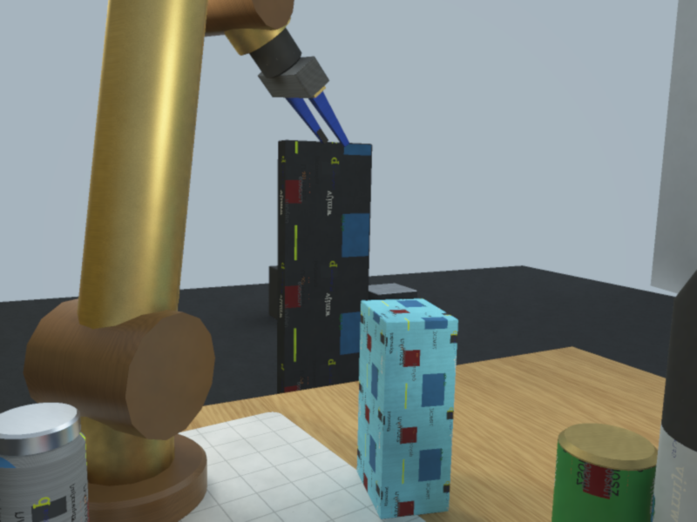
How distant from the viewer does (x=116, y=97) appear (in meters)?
0.489

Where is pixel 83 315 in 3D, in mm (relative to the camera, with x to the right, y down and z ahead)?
(-224, 46, 495)

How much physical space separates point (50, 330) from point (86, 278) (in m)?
0.056

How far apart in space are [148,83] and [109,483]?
1.114 ft

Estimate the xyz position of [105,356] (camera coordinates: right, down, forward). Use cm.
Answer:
(-19.3, 7.6, 46.7)

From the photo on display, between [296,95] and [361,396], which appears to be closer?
[361,396]

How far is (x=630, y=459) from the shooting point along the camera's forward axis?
15.10 inches

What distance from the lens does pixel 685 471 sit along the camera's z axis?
33.1 centimetres

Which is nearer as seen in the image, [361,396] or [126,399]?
[126,399]

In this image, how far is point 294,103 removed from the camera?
843 millimetres

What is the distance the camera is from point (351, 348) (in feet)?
7.694

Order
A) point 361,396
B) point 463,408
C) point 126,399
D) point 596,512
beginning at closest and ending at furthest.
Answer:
point 596,512 < point 126,399 < point 361,396 < point 463,408

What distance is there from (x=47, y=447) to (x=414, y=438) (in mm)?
288

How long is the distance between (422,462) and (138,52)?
42.6cm

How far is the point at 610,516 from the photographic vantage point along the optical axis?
0.385 m

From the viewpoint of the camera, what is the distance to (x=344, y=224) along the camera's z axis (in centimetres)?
225.3

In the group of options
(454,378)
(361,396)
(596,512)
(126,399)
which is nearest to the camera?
(596,512)

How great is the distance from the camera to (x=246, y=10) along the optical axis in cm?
68.5

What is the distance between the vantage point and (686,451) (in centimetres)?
33.0

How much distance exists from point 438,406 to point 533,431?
255mm

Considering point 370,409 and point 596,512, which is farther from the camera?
point 370,409

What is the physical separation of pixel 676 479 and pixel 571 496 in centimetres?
8.1

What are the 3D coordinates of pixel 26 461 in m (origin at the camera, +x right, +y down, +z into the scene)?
(-0.201, 0.126, 0.367)
